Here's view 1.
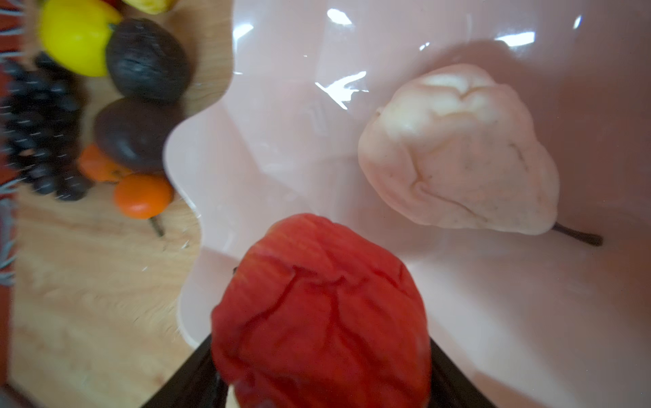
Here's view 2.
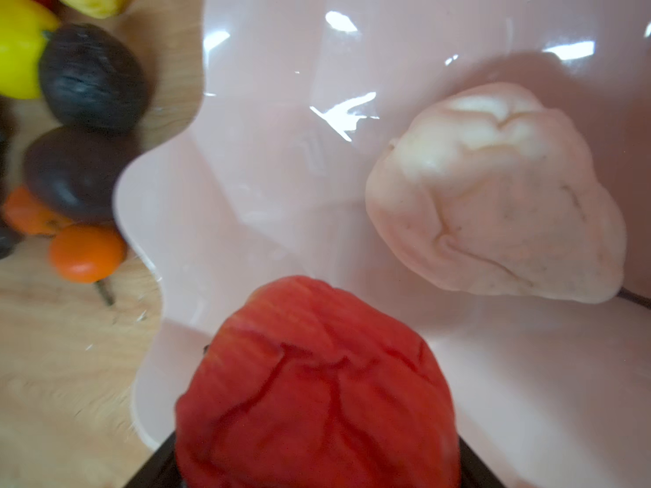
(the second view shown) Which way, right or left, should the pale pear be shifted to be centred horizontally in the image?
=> Left.
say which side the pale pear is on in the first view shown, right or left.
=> Right.
